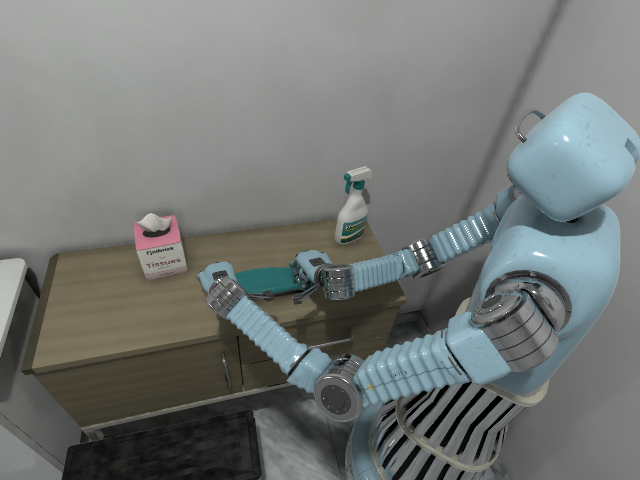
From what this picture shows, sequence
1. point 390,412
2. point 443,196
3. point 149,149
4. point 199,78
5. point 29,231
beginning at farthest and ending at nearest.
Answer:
point 443,196, point 390,412, point 29,231, point 149,149, point 199,78

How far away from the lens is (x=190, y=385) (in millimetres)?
1174

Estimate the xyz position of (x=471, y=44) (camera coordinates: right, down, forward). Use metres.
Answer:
(0.399, -0.515, 1.042)

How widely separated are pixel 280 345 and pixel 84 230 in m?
0.739

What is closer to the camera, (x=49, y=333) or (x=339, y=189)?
(x=49, y=333)

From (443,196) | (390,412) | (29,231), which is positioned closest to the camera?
(29,231)

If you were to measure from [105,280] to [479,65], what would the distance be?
1.195 m

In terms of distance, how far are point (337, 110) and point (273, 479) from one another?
1.331 m

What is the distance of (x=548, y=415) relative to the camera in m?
1.254

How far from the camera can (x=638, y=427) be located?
97.3 cm

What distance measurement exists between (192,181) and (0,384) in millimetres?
679

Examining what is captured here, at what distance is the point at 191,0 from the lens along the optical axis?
2.646 ft

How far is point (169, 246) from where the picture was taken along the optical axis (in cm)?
105.5

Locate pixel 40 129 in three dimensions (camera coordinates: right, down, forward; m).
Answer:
(-0.638, -0.252, 0.904)

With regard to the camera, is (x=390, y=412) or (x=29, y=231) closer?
(x=29, y=231)

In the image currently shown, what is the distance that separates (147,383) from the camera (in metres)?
1.102

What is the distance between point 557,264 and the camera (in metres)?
0.593

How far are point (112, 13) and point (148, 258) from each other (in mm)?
570

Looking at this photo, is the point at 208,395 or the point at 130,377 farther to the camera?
the point at 208,395

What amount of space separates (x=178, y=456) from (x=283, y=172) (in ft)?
2.920

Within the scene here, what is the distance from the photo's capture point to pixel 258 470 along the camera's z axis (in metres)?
1.154

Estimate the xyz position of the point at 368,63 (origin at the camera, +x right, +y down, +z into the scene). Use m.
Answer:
(0.123, -0.447, 1.003)

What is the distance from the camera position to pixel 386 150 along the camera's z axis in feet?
3.991
